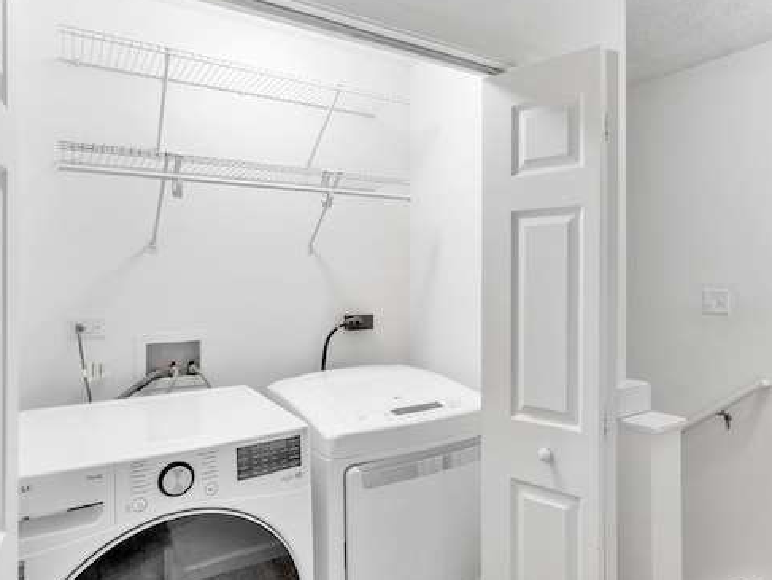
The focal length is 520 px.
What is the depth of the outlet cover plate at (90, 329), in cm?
192.7
